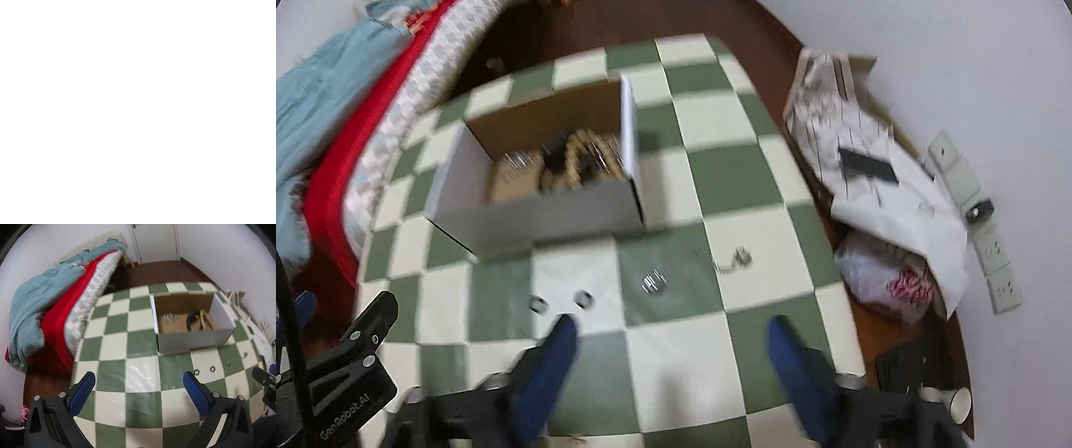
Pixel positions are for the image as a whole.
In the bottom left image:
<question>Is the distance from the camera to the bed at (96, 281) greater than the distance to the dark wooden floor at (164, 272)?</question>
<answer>No.</answer>
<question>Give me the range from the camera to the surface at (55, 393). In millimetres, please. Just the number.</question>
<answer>703</answer>
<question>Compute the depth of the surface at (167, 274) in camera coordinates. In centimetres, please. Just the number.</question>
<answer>135.3</answer>
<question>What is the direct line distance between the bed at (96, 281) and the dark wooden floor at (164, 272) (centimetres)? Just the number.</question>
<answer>128.8</answer>
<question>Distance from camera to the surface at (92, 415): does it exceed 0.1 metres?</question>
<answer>Yes.</answer>
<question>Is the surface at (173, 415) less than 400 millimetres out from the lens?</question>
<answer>Yes.</answer>
